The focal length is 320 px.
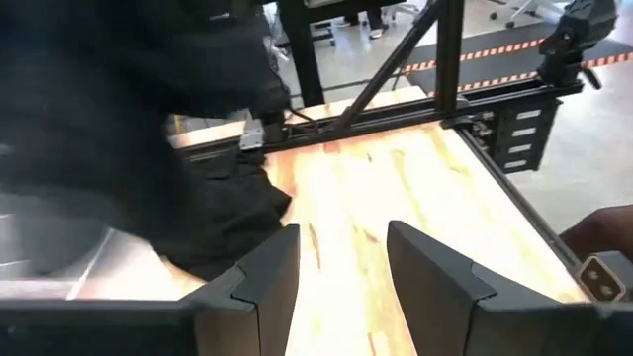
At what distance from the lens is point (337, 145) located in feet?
2.260

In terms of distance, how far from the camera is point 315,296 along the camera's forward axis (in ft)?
1.418

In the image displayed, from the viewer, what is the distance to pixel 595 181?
1.381m

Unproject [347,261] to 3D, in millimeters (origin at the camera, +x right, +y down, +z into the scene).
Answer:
(42, 117, 468)

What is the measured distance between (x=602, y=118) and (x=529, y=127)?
58.99 inches

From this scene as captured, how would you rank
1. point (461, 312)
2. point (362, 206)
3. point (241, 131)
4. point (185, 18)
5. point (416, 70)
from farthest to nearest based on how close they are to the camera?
point (416, 70) > point (241, 131) > point (362, 206) > point (185, 18) > point (461, 312)

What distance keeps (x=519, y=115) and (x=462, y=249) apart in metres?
0.404

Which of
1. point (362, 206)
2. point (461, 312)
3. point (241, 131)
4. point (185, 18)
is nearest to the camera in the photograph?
point (461, 312)

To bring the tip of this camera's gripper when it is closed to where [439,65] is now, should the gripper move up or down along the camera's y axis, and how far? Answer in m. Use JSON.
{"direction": "up", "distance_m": 0.239}

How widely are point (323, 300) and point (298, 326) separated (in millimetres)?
48

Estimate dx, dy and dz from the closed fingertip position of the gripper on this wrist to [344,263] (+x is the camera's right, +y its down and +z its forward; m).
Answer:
(0.027, 0.101, 0.356)

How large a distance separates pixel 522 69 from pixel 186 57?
8.909ft

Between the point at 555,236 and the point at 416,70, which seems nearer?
the point at 555,236

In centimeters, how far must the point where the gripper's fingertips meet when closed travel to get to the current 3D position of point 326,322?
33.1

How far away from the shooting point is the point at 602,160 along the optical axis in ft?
4.832

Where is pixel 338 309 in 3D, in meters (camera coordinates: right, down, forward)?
(0.025, 0.165, 0.412)

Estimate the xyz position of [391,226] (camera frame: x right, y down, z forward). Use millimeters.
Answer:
(24, 15, 105)

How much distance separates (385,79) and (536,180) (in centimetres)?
120.9

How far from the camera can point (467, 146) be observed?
0.611m

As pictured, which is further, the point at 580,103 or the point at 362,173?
the point at 580,103

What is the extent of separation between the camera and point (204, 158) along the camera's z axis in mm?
697

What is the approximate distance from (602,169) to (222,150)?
5.447ft

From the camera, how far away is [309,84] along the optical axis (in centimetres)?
107.6

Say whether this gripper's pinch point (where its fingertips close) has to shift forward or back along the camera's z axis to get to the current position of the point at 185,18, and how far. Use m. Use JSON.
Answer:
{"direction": "forward", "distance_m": 0.053}

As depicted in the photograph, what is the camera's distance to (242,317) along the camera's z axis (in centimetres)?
5.0

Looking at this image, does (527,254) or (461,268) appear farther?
(527,254)

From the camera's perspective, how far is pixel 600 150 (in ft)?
4.992
